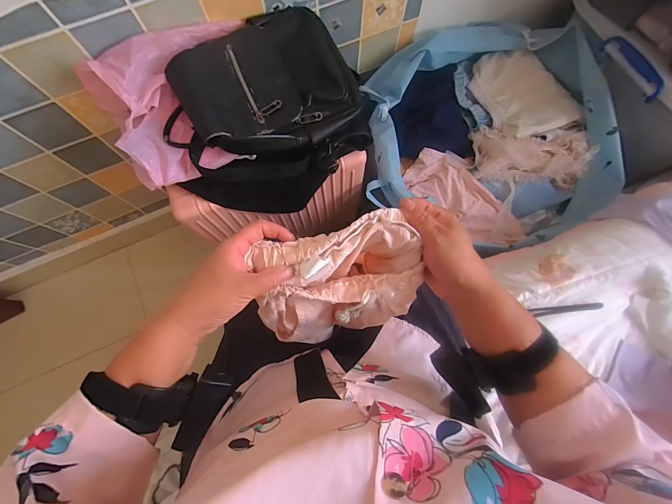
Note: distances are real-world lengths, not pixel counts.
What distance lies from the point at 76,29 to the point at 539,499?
775mm

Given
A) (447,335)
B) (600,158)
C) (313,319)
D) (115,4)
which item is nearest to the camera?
(313,319)

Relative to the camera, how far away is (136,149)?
53.1 centimetres

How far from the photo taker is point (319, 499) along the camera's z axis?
16.5 cm

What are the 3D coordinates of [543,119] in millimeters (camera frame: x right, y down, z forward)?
(539, -344, 813)

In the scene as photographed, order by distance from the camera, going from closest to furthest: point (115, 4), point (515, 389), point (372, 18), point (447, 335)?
point (515, 389)
point (447, 335)
point (115, 4)
point (372, 18)

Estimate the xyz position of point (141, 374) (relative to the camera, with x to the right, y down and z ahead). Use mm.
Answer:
(-157, 99, 253)

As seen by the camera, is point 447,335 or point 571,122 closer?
point 447,335

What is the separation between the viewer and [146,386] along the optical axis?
0.824 ft

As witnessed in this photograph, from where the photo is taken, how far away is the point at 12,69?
0.51 m

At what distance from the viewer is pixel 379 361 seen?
0.36 metres

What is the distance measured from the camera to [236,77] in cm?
53.8

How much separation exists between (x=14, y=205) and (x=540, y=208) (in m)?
1.30

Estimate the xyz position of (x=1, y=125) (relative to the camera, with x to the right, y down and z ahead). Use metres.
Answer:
(-0.621, -0.236, 0.582)

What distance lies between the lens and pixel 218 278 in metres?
0.27

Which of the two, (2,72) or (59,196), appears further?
(59,196)

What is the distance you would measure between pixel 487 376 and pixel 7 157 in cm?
94.1

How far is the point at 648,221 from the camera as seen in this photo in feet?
1.76

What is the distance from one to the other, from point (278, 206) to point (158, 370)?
488mm

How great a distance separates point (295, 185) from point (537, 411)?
0.54m

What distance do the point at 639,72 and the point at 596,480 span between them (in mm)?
895

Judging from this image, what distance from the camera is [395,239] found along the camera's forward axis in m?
0.30
